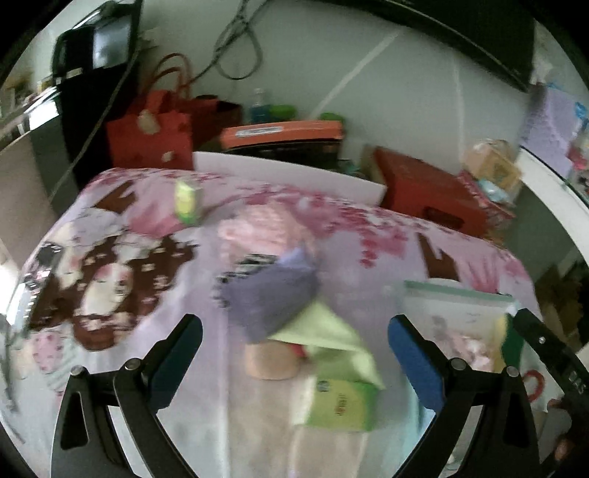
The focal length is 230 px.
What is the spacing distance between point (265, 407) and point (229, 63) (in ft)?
2.65

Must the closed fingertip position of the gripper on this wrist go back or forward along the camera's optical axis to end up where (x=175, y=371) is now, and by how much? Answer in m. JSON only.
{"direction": "back", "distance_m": 0.056}

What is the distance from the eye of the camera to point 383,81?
0.49m

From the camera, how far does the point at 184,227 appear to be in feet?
1.00

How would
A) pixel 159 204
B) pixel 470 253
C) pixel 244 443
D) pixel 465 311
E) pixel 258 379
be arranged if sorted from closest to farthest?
pixel 244 443, pixel 258 379, pixel 465 311, pixel 159 204, pixel 470 253

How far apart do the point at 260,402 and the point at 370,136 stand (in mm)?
731

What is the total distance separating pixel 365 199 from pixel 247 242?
0.28 metres

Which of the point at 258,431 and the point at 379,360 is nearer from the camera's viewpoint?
the point at 258,431

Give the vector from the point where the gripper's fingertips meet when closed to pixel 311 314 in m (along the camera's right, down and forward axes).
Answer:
(0.017, 0.023, 0.074)

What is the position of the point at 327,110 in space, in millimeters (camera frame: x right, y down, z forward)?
(105, -436, 586)

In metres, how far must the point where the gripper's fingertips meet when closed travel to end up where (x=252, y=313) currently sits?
0.07

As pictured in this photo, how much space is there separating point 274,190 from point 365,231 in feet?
0.59

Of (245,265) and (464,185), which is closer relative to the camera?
(245,265)

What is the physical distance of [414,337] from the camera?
0.274 feet

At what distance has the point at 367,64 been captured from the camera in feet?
1.51

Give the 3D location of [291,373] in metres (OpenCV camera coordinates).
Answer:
(-0.002, 0.111, 0.189)

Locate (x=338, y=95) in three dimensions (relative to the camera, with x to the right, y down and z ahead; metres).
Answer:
(0.134, -0.470, 0.549)

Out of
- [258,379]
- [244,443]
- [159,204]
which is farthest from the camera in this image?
[159,204]

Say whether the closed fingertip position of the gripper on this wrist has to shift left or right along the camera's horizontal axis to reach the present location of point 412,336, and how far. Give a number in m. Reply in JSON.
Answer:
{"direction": "right", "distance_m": 0.052}

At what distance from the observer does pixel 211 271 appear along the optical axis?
0.854 feet

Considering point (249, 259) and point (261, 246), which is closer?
point (249, 259)

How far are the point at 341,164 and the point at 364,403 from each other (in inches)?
22.77

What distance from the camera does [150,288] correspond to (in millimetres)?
226

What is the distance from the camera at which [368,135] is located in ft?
2.04

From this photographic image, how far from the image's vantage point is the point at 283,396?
177 mm

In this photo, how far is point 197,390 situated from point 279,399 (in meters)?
0.07

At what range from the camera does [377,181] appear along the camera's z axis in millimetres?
472
